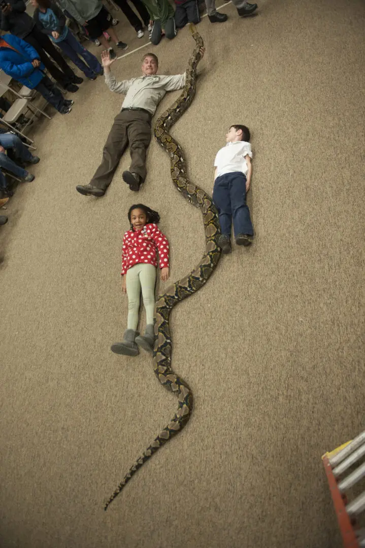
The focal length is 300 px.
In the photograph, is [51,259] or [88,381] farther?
[51,259]

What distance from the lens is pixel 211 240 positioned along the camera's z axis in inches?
107

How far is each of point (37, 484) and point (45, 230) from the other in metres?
2.79

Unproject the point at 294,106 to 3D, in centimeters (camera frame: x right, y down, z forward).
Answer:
(116, -173, 311)

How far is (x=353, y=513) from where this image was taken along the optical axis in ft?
4.44

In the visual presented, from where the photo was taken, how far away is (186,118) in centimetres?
372

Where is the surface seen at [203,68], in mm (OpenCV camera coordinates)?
(282, -2721, 3986)

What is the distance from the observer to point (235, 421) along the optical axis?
2090mm

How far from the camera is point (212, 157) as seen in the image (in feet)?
10.7

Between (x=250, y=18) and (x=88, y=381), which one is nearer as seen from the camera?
(x=88, y=381)

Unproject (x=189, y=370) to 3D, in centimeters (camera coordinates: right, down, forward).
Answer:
(5, 76, 239)

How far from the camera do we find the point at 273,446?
193 centimetres

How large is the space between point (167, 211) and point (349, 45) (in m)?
2.62

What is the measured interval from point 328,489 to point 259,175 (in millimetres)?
2482

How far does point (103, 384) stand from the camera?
264 centimetres

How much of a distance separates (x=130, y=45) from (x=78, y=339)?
5.09 meters

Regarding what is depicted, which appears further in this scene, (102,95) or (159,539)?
(102,95)

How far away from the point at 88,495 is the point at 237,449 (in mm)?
1215

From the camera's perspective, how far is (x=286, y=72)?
335 cm

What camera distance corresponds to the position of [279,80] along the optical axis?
3334mm

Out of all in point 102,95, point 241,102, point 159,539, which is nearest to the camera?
point 159,539

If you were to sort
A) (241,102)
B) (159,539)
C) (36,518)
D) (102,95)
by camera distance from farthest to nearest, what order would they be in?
1. (102,95)
2. (241,102)
3. (36,518)
4. (159,539)

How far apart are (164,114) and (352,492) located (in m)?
3.92
